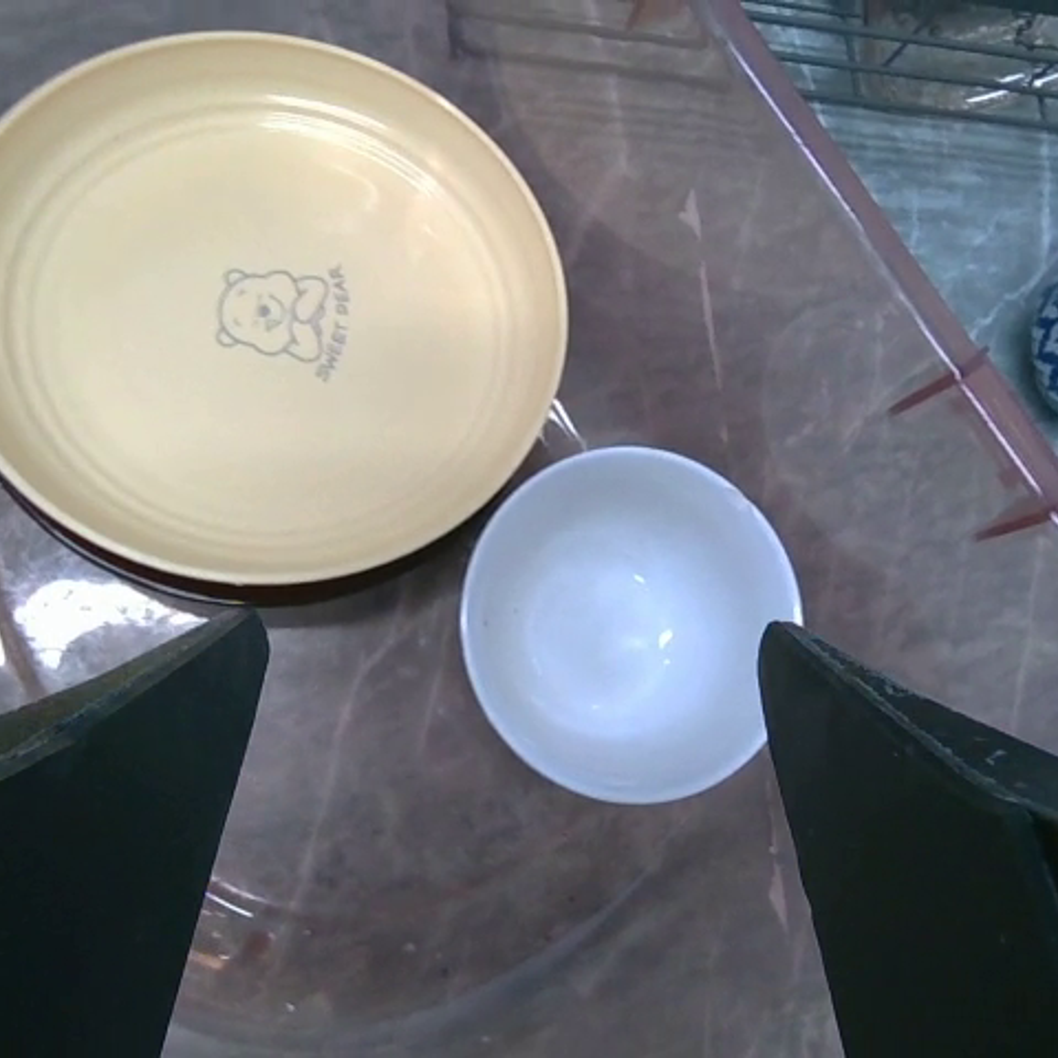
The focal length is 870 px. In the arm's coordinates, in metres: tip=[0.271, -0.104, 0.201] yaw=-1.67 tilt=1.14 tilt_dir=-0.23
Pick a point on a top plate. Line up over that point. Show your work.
Top plate: at (250, 292)
Where the gripper would land: (398, 697)
Offset right in the picture ≈ -0.063 m
Offset up in the picture ≈ 0.136 m
Picture right, in the arm's axes = (cos(yaw), sin(yaw)) = (cos(-1.67), sin(-1.67)) = (-0.099, -0.995)
Picture up, in the arm's axes = (-sin(yaw), cos(yaw)) = (0.995, -0.099)
Move = offset right * picture right + offset up * picture up = -0.063 * (-0.099, -0.995) + 0.136 * (0.995, -0.099) = (0.142, 0.049) m
Goal = tip + move = (0.271, -0.104) + (0.142, 0.049) = (0.413, -0.055) m
Distance to move = sqrt(0.142^2 + 0.049^2) = 0.150 m
Lined up already (within 0.02 m)? 0.150 >= 0.02, so no
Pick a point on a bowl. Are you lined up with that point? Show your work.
Bowl: at (627, 583)
Where the gripper would land: (398, 697)
Offset right in the picture ≈ 0.078 m
Offset up in the picture ≈ 0.042 m
Picture right, in the arm's axes = (cos(yaw), sin(yaw)) = (cos(-1.67), sin(-1.67)) = (-0.099, -0.995)
Picture up, in the arm's axes = (-sin(yaw), cos(yaw)) = (0.995, -0.099)
Move = offset right * picture right + offset up * picture up = 0.078 * (-0.099, -0.995) + 0.042 * (0.995, -0.099) = (0.034, -0.082) m
Goal = tip + move = (0.271, -0.104) + (0.034, -0.082) = (0.305, -0.186) m
Distance to move = sqrt(0.034^2 + (-0.082)^2) = 0.089 m
Lined up (within 0.02 m)? 0.089 >= 0.02, so no
